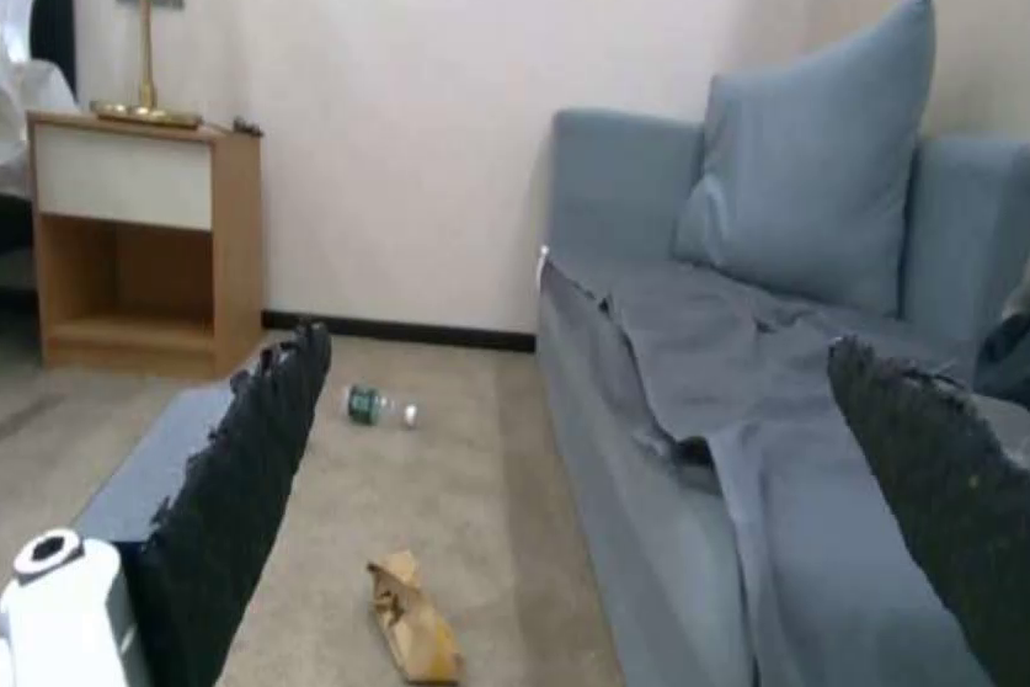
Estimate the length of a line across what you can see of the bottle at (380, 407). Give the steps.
Actual span ≈ 16.8 cm
Edge pixels: (342, 400), (417, 415)
Apparent span = √((417 − 342)² + (415 − 400)²) = 76 px
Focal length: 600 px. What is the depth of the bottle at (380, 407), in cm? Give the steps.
Distance = focal length × actual span ÷ apparent span = 600 × 16.8 ÷ 76 = 132.6 cm
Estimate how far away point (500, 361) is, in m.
1.841
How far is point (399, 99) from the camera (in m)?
1.754
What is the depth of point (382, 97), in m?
1.750
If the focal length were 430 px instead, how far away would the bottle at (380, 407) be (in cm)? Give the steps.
Distance = focal length × actual span ÷ apparent span = 430 × 16.8 ÷ 76 = 95.1 cm
